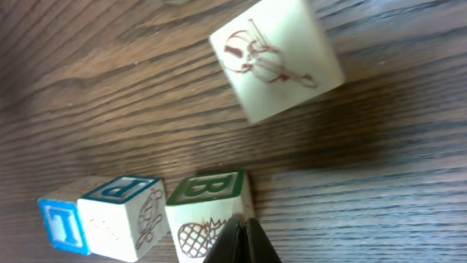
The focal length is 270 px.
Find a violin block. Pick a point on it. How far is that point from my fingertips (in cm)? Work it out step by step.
Where the fingertips would meet: at (241, 232), depth ≈ 9.5 cm
Violin block: at (272, 48), depth ≈ 7.5 cm
Ahead = object depth - fingertip depth = 7.5 - 9.5 = -2.0 cm
Right of the fingertips ≈ 0.9 cm
Down from the fingertips ≈ -5.9 cm
Total distance = √(ahead² + right² + down²) = √((-2.0)² + 0.9² + (-5.9)²) = 6.3 cm
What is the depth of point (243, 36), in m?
0.077
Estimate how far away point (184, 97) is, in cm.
12.5
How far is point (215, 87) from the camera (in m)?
0.118
